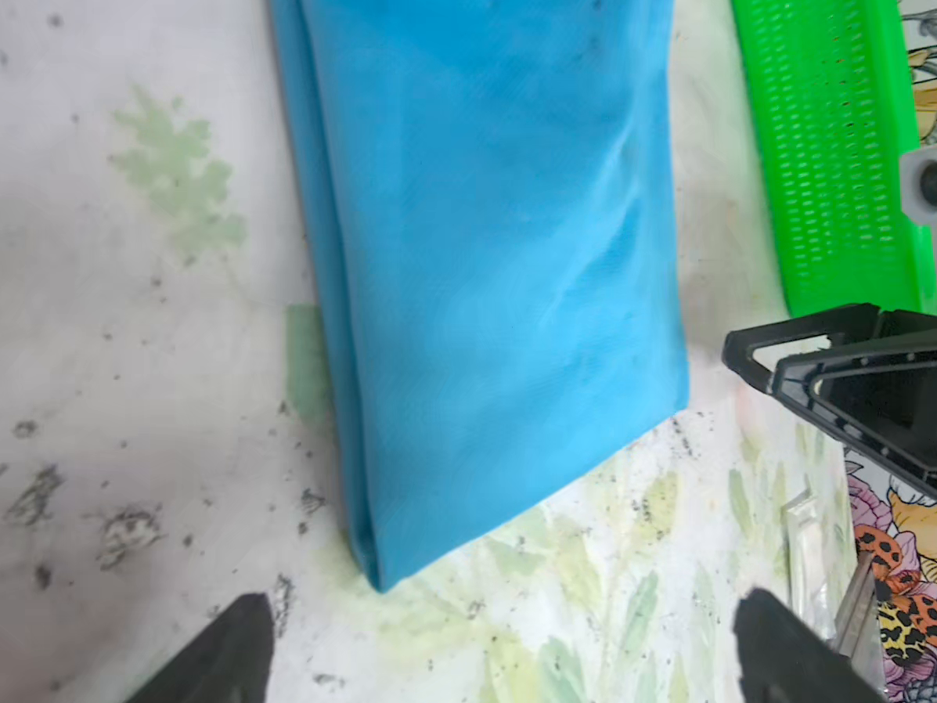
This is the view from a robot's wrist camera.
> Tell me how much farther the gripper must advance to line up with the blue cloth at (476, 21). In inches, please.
3.9 in from the fingertips.
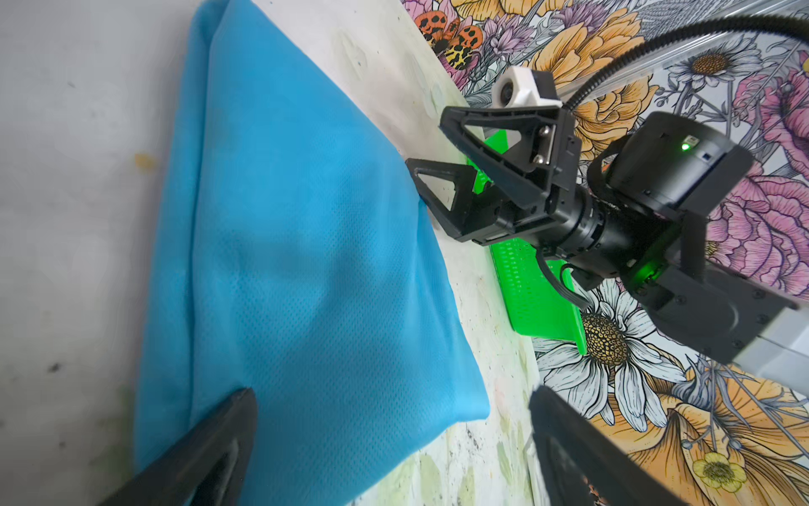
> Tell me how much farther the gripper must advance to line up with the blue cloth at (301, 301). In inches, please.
1.2 in from the fingertips.
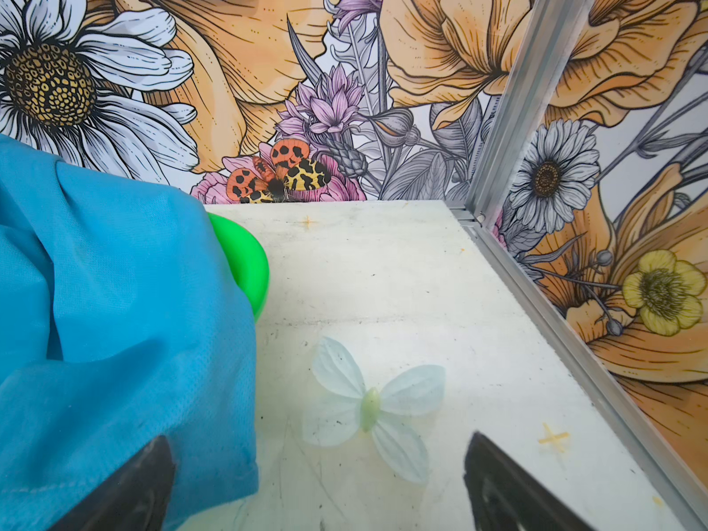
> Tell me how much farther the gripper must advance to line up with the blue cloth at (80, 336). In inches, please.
4.7 in from the fingertips.
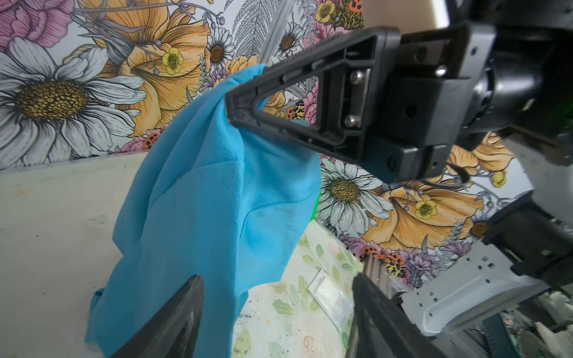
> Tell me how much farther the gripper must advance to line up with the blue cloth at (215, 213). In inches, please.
1.0 in from the fingertips.
